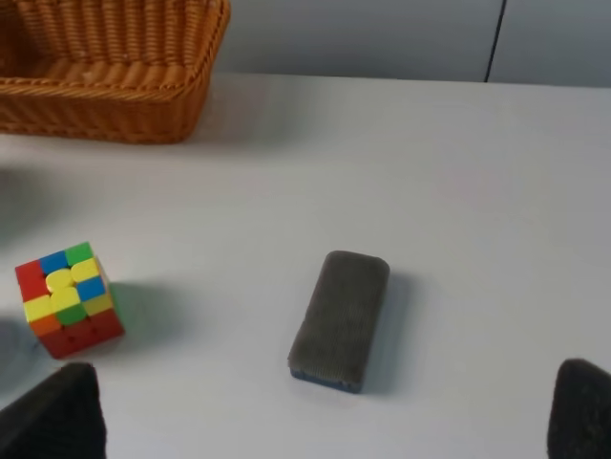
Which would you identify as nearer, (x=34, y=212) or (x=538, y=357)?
(x=538, y=357)

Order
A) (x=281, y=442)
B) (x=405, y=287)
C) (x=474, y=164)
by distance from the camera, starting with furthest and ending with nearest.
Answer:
1. (x=474, y=164)
2. (x=405, y=287)
3. (x=281, y=442)

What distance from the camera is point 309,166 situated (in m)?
0.57

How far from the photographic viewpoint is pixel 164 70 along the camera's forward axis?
2.209 ft

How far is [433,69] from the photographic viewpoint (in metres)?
0.70

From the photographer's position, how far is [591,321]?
1.458 feet

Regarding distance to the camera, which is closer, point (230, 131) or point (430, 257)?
point (430, 257)

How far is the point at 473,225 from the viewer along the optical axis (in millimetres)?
510

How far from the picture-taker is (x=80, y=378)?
10.2 cm

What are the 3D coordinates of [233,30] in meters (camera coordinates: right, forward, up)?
(-0.084, 0.696, 0.244)

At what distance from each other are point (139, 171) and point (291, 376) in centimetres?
26.9

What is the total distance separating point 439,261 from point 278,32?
36.3 cm

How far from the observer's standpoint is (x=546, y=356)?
428 millimetres

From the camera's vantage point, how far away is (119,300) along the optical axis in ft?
1.56

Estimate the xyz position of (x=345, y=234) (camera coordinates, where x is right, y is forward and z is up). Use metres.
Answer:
(0.037, 0.509, -0.001)

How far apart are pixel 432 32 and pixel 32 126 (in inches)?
17.63

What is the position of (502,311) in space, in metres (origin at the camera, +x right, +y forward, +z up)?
(0.156, 0.453, -0.061)

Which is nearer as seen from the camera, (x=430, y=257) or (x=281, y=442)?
(x=281, y=442)

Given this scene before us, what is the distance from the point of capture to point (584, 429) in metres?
0.10

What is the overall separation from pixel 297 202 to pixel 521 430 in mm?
266

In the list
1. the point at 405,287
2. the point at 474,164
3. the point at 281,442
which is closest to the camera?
the point at 281,442

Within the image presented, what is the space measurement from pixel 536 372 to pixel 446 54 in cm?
41.0

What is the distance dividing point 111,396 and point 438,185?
336 mm
